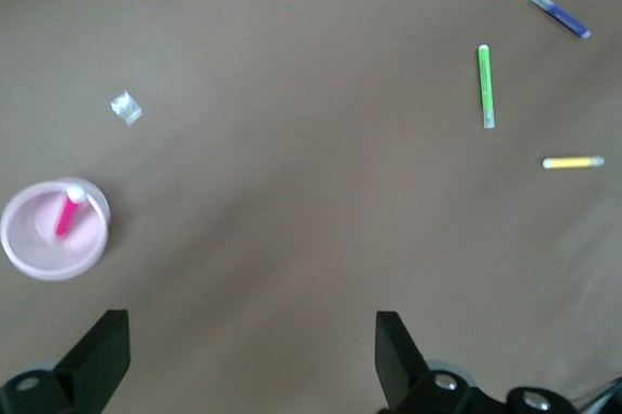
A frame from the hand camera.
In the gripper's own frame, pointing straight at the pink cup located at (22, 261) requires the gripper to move down.
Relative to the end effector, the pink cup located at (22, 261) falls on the left.
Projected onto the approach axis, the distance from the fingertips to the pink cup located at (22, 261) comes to 218 millimetres.
